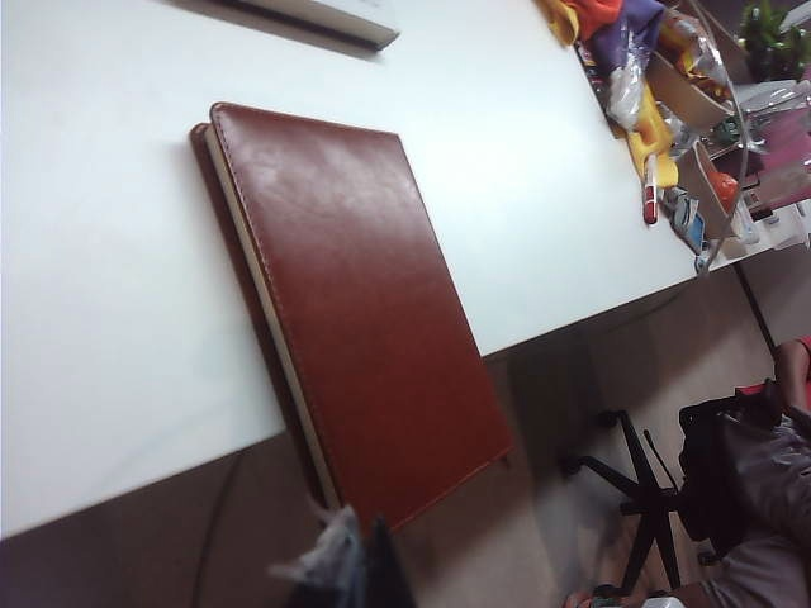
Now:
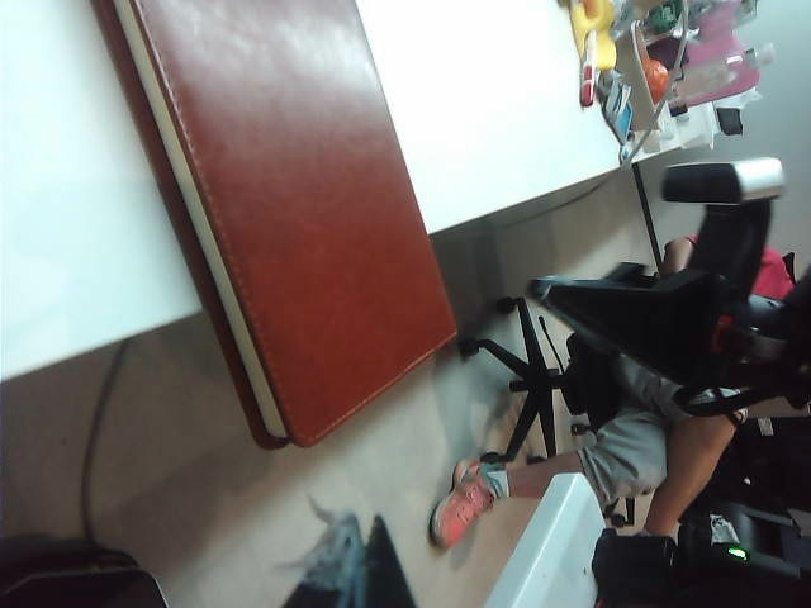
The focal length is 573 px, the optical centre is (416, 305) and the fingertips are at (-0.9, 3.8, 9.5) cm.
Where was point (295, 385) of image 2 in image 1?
[357, 491]
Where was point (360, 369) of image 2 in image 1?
[417, 478]
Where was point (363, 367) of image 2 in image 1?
[419, 477]
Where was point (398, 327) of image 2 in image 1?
[453, 440]
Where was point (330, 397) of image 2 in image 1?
[389, 504]
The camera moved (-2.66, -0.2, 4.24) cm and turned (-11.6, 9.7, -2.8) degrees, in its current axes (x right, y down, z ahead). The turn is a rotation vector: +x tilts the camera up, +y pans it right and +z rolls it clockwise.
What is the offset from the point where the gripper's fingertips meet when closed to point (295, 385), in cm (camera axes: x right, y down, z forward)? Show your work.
In image 1: (357, 491)
Lens distortion: small
Without the rotation = (357, 491) rotated by (11.6, -9.7, 2.8) degrees = (255, 367)
Shift in x = 255 - 295 = -40 px
Pixels from centre = 255 - 416 = -161 px
Depth = (focal length * move right - pixels from centre * move ahead) / shift = (573 * (-2.66) - (-161) * 4.24) / (-40) = (-1524.18 - (-682.64)) / (-40) = -841.54 / (-40) = 21.0 cm
Right of the camera = (x - centre x) * depth / focal length = (295 - 416) * 21.0 / 573 = -4.4 cm
Down from the camera = (y - centre y) * depth / focal length = (385 - 305) * 21.0 / 573 = 2.9 cm
From the fingertips = (right, down, depth) - fingertips = (-4.4, 2.9, 21.0) - (-0.9, 3.8, 9.5) = (-3.5, -0.9, 11.5) cm
Would the fingertips close on that exact spot? no
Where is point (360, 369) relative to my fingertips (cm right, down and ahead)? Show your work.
In image 1: (417, 478)
Lens distortion: small
Without the rotation = (417, 478) rotated by (11.6, -9.7, 2.8) degrees = (315, 356)
Shift in x = 315 - 360 = -45 px
Pixels from centre = 315 - 416 = -101 px
Depth = (focal length * move right - pixels from centre * move ahead) / shift = (573 * (-2.66) - (-101) * 4.24) / (-45) = (-1524.18 - (-428.24)) / (-45) = -1095.94 / (-45) = 24.4 cm
Right of the camera = (x - centre x) * depth / focal length = (360 - 416) * 24.4 / 573 = -2.4 cm
Down from the camera = (y - centre y) * depth / focal length = (369 - 305) * 24.4 / 573 = 2.7 cm
From the fingertips = (right, down, depth) - fingertips = (-2.4, 2.7, 24.4) - (-0.9, 3.8, 9.5) = (-1.5, -1.1, 14.9) cm
Would the fingertips close on that exact spot? no
